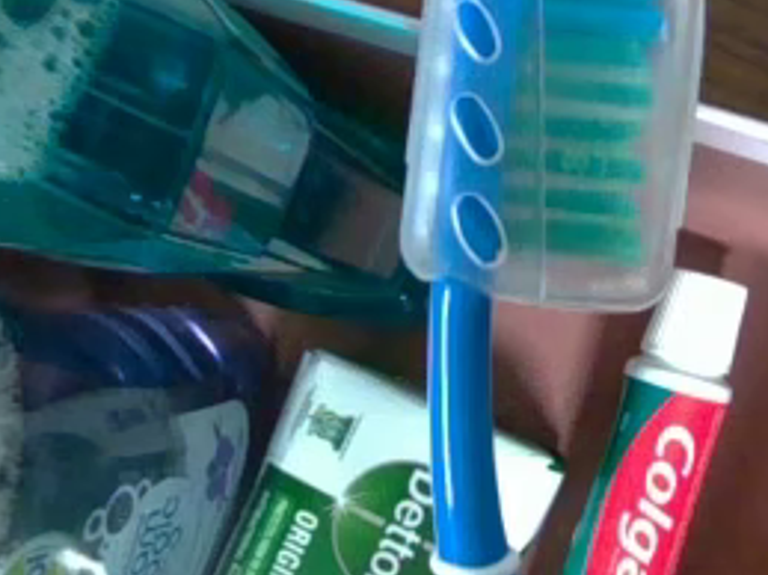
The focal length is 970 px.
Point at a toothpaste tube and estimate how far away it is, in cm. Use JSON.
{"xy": [627, 552], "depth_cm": 18.5}
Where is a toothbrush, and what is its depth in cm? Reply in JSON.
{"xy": [561, 34], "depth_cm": 8.0}
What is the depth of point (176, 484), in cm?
17.7
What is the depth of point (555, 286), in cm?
8.4
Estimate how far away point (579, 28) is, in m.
0.080
